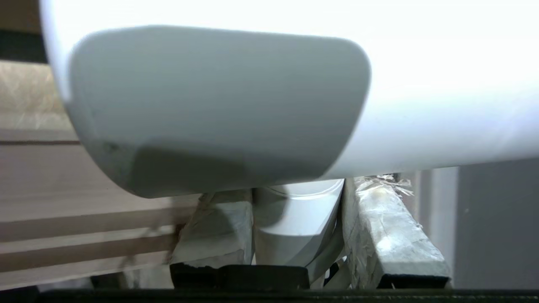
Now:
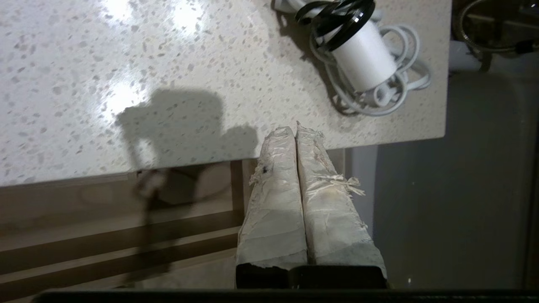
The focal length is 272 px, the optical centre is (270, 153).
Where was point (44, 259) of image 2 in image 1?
[36, 225]
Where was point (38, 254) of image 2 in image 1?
[31, 217]
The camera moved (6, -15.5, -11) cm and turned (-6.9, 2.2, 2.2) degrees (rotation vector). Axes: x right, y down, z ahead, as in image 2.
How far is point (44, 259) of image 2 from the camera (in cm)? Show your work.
Same point in image 1: (36, 225)
Lens distortion: small
Without the rotation = (36, 225) rotated by (6.9, -2.2, -2.2) degrees = (26, 202)
Parallax in y = 202 − 259 = -57 px
Pixels from centre = 202 − 153 = 49 px
Depth = (focal length × move down − pixels from centre × move ahead) / parallax = (272 × (-15.5) − 49 × (-11)) / (-57) = (-4216 − (-539)) / (-57) = -3677 / (-57) = 64.5 cm
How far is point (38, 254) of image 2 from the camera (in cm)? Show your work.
Same point in image 1: (31, 217)
Lens distortion: small
Without the rotation = (31, 217) rotated by (6.9, -2.2, -2.2) degrees = (20, 194)
Parallax in y = 194 − 254 = -60 px
Pixels from centre = 194 − 153 = 41 px
Depth = (focal length × move down − pixels from centre × move ahead) / parallax = (272 × (-15.5) − 41 × (-11)) / (-60) = (-4216 − (-451)) / (-60) = -3765 / (-60) = 62.8 cm
